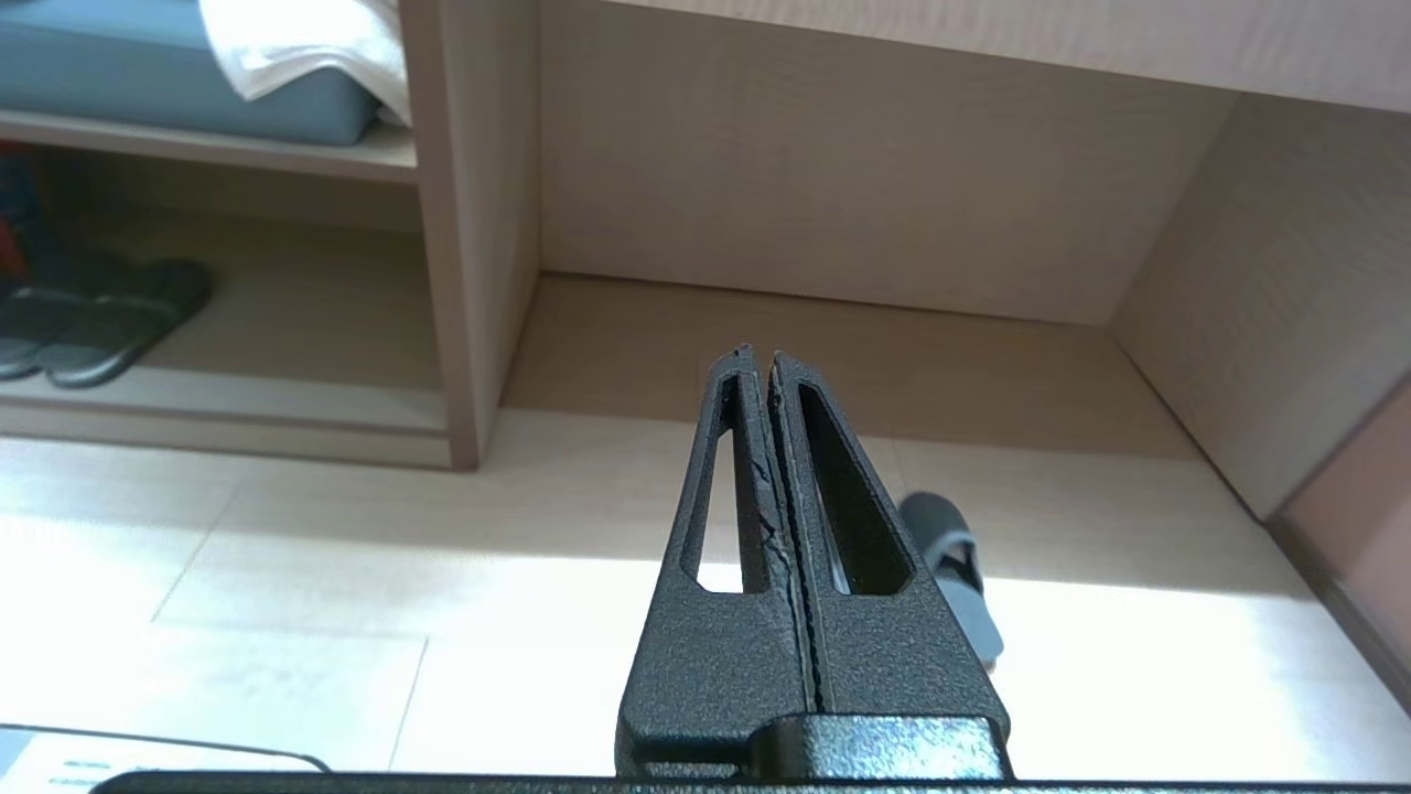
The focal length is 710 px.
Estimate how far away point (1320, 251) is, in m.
1.010
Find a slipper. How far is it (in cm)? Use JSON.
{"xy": [933, 519], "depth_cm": 93.3}
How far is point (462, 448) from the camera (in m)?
0.939
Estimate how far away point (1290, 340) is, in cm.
104.3
